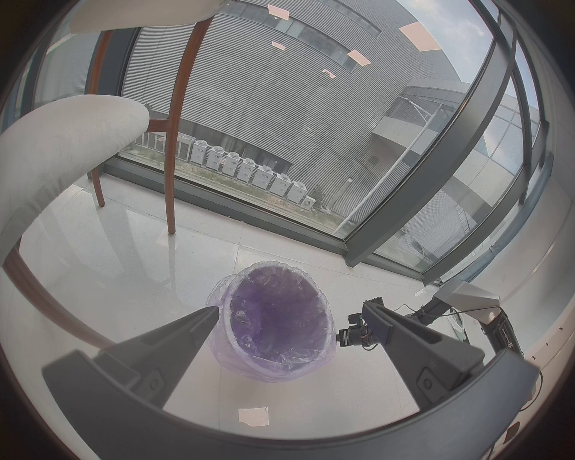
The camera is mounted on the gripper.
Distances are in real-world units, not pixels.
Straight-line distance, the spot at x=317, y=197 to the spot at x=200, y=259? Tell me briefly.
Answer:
That's roughly 22.7 in.
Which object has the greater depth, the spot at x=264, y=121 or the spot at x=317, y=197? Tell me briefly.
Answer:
My answer is the spot at x=317, y=197.
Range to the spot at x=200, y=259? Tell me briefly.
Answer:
18.9 in or so.
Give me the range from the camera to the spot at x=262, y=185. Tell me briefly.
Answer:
The spot at x=262, y=185 sits about 26.9 in away.
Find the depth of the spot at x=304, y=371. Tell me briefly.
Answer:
Somewhere near 7.7 in.
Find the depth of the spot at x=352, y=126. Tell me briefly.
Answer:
Estimated at 20.4 in.
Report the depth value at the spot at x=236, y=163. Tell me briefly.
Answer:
23.8 in, roughly.
